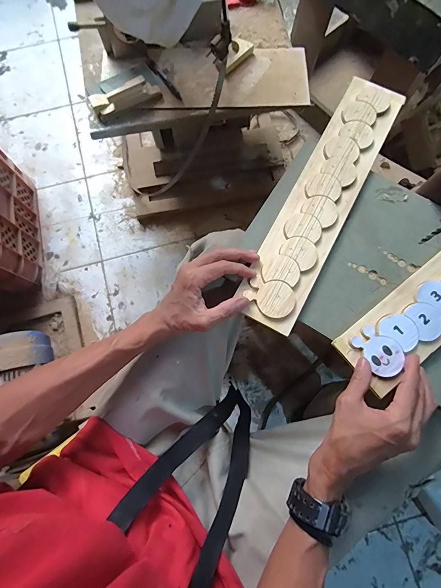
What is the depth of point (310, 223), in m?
0.421
